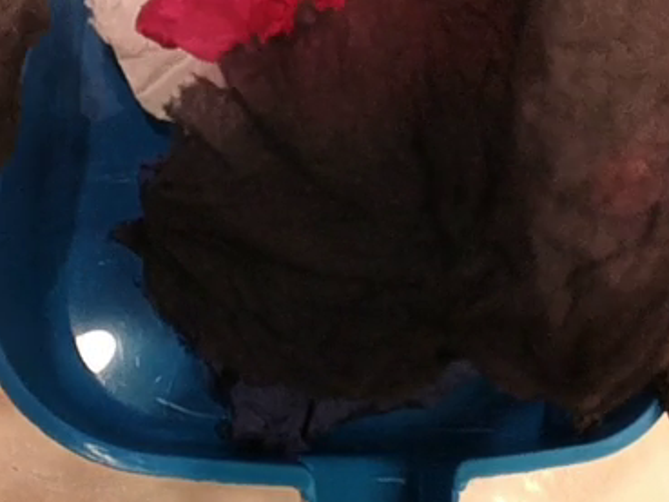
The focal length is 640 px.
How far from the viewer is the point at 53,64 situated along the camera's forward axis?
105 millimetres

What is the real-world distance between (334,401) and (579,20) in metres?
0.06

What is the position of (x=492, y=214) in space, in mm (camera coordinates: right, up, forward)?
(20, 5, 80)

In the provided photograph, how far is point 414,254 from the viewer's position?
8.7 cm

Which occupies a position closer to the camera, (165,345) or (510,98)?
(510,98)

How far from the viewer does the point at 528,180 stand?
0.08 metres

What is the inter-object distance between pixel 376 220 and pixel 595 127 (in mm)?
32

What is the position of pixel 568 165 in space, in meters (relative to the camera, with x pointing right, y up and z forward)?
(0.029, 0.011, 0.075)

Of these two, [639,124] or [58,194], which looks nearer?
[639,124]

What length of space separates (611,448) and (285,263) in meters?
0.06

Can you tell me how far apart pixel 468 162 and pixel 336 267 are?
0.02 m

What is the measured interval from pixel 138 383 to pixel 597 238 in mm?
74

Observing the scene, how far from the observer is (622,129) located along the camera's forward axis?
0.244ft

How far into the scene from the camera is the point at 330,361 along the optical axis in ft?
0.31

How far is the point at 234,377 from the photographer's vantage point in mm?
99

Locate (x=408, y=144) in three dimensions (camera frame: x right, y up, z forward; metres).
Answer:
(0.010, 0.015, 0.086)

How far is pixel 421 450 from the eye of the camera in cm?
8.8

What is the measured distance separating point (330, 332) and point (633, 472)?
4.89 inches

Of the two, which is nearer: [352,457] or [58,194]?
[352,457]

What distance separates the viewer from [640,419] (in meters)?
0.09

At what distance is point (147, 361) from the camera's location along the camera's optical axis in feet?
0.34
